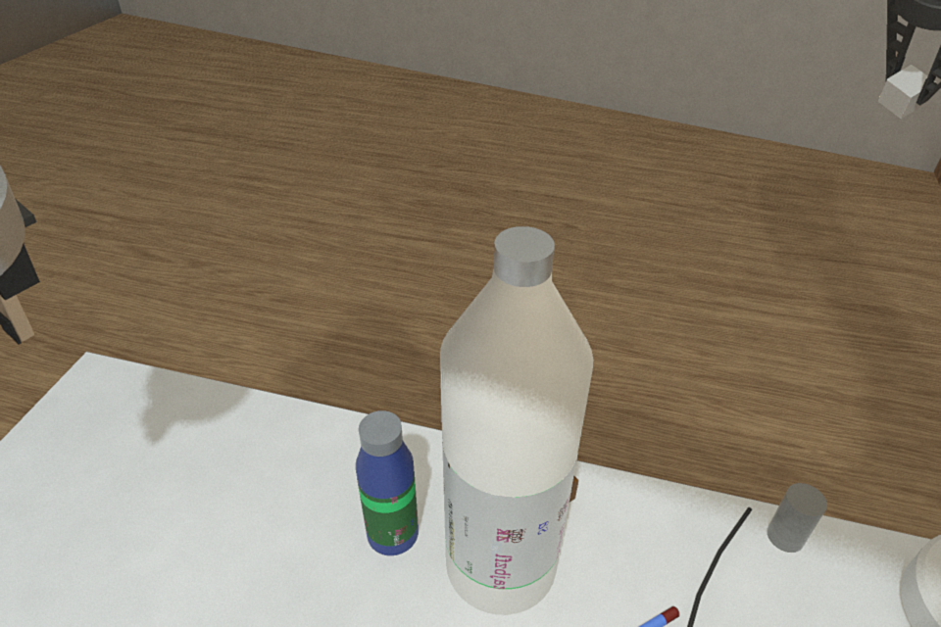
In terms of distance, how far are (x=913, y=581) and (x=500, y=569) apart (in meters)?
0.312

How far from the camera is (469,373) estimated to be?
1.240ft

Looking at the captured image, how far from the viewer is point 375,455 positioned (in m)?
0.485

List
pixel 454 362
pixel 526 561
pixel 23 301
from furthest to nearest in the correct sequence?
pixel 23 301 → pixel 526 561 → pixel 454 362

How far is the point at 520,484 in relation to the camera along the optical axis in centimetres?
41.6

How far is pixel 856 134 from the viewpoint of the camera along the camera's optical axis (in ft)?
8.785

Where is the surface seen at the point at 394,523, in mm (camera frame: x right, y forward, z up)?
(-57, 532, -159)

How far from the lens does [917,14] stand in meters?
0.643

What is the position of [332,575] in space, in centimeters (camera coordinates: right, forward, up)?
(-10.8, 55.0, -20.5)

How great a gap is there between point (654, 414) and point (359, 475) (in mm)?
1368

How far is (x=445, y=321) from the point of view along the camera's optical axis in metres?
2.005

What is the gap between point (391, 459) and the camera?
0.492 meters

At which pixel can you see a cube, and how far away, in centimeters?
(903, 91), 73.4 centimeters

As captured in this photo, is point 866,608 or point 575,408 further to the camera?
point 866,608

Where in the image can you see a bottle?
[386, 484]

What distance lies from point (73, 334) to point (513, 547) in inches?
73.73

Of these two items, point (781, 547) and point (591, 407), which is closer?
point (781, 547)

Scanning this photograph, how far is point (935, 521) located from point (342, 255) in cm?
170.7

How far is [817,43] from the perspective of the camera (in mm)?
2543
